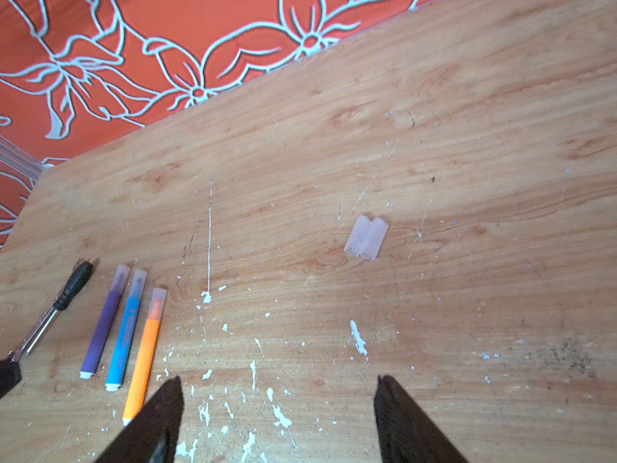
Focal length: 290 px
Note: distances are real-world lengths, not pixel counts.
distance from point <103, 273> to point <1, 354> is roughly 20.6 centimetres
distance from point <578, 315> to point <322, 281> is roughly 18.5 centimetres
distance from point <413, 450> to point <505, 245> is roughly 22.9 centimetres
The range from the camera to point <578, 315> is 22.2 centimetres.
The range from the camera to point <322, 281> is 29.3 centimetres.
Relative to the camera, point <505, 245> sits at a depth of 25.6 centimetres.
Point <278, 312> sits 29.4 centimetres from the camera.
